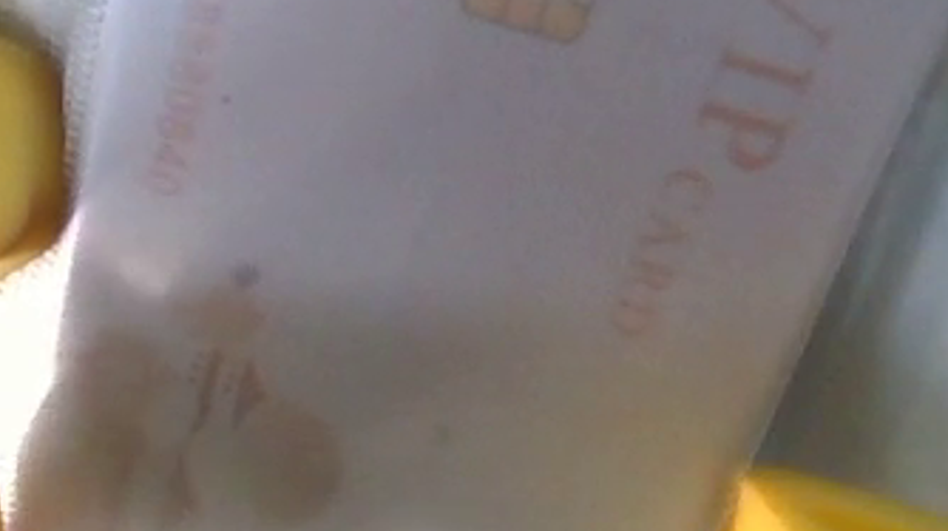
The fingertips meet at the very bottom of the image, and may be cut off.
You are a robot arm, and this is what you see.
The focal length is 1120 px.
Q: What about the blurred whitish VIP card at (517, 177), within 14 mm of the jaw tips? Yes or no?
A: No.
